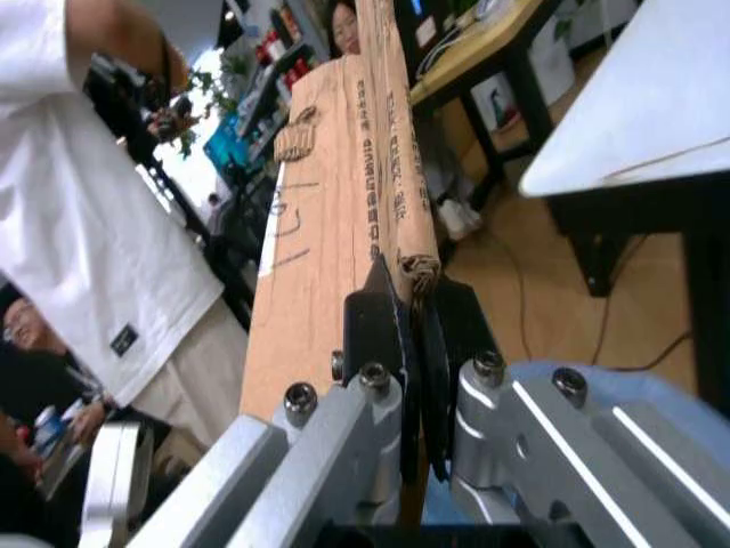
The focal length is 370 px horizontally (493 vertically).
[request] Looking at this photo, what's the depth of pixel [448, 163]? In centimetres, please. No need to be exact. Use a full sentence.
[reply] The distance from the camera to pixel [448, 163] is 187 cm.
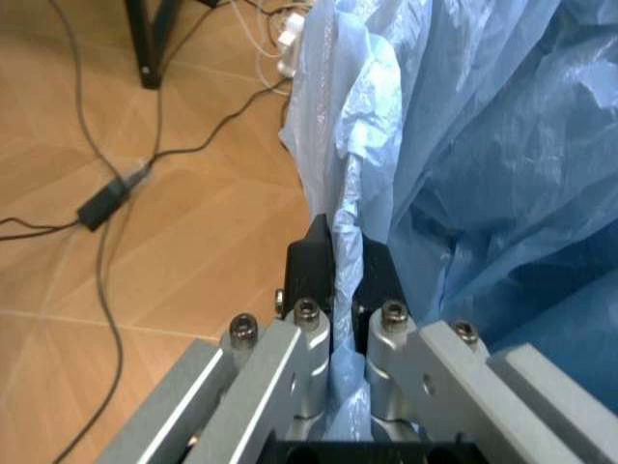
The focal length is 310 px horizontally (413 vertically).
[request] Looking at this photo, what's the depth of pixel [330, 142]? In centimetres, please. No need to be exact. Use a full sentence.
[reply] The distance from the camera to pixel [330, 142] is 11 cm.
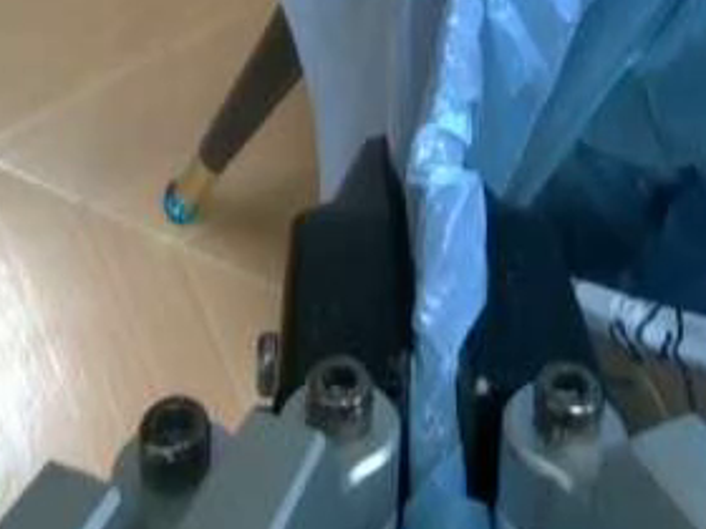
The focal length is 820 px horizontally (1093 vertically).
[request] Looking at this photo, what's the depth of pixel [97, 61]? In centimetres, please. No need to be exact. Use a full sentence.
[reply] The distance from the camera to pixel [97, 61] is 79 cm.
